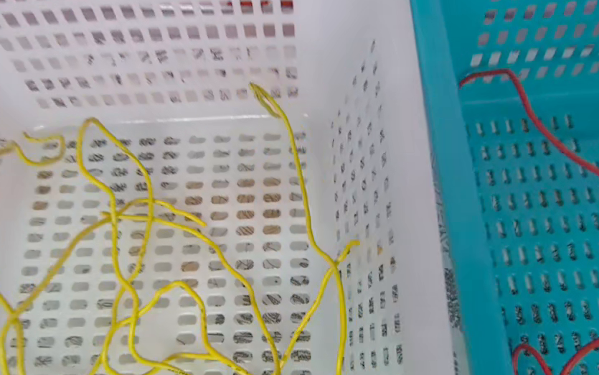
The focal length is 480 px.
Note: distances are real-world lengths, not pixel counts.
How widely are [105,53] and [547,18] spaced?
244 millimetres

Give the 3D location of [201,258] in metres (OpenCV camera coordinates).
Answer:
(-0.056, 0.039, 0.276)

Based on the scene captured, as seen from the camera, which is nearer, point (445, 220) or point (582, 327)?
point (445, 220)

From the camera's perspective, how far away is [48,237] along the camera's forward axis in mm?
284

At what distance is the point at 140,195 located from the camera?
0.29 m

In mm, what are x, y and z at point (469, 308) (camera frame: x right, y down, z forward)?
(58, 39, 164)

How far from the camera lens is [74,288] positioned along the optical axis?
0.27m

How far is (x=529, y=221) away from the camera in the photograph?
28.2 cm

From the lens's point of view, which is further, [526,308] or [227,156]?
[227,156]

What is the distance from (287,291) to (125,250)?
9.8 centimetres

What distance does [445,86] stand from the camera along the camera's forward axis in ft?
0.64

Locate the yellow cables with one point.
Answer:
[17,337]

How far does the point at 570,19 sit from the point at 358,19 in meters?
0.12

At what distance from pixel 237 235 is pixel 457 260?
14.4 centimetres

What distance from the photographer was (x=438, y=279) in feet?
0.55

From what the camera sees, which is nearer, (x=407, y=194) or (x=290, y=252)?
(x=407, y=194)

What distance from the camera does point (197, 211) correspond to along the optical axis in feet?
0.94

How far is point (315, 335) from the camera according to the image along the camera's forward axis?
25.9 centimetres
